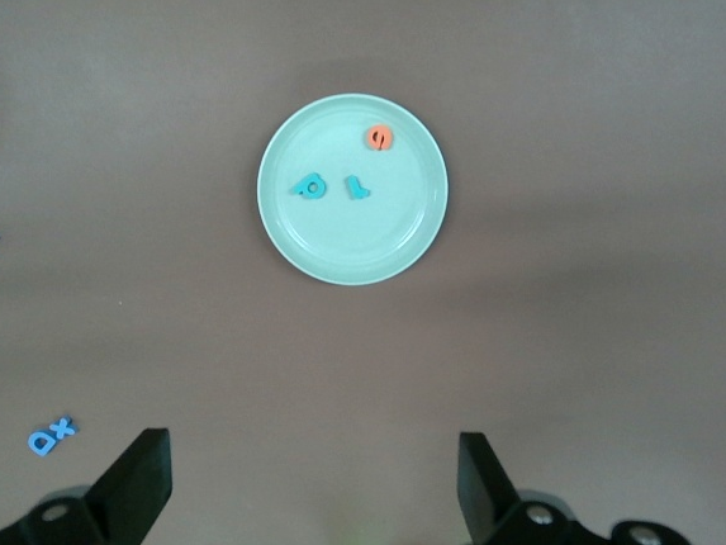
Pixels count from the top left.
Question: Distance of the spot at [669, 257] from the lens?
Answer: About 57.0 centimetres.

Question: Distance of the spot at [653, 75] from the lens?
Answer: About 51.2 centimetres.

Question: Distance of the spot at [512, 519] from the lens?
Answer: About 10.6 centimetres.

Question: Distance of the spot at [256, 211] from the lens?
Answer: About 53.4 centimetres.

Question: Distance of the spot at [621, 527] from the lens?
Answer: About 10.2 centimetres.

Question: Distance of the spot at [200, 20] from the lens?
Answer: About 47.8 centimetres.

Question: How far away from the viewer does the spot at [199, 439] sit?
Answer: About 61.3 centimetres.

